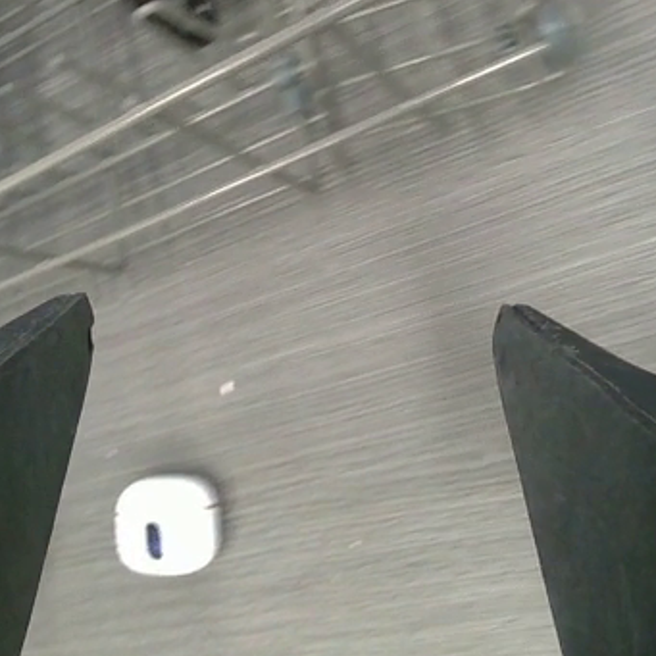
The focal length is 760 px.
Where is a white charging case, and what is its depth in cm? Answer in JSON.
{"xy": [170, 535], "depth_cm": 35.3}
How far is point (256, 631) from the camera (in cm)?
34.9
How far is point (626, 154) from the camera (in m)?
0.310
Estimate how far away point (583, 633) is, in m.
0.105
